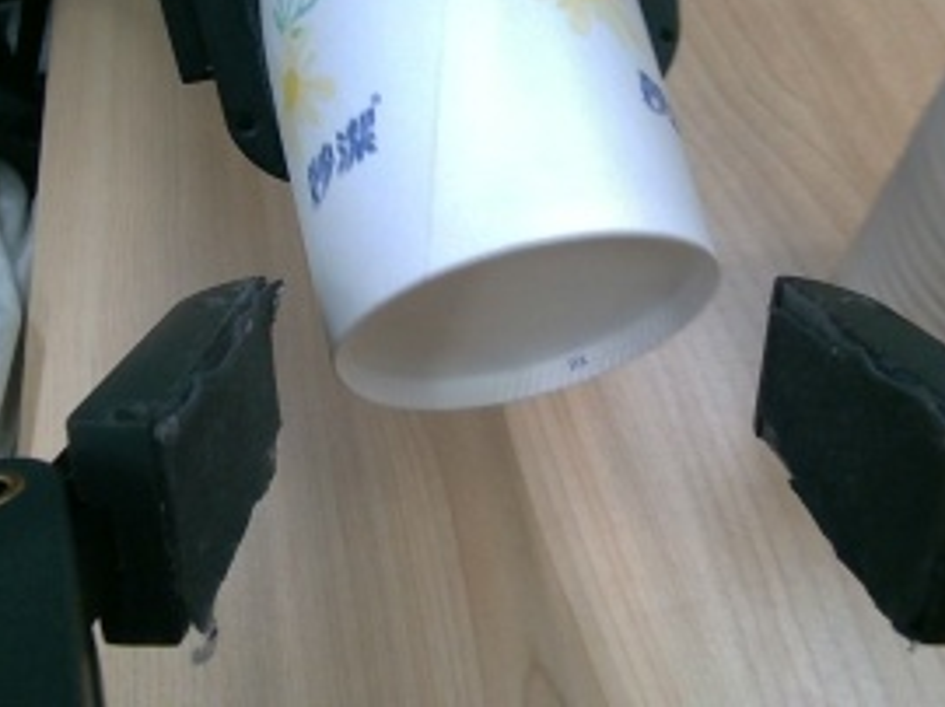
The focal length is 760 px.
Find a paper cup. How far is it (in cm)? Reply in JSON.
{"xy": [502, 222], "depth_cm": 9.0}
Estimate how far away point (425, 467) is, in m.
0.202
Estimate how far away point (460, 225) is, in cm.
9.1
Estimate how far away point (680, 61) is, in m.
0.264
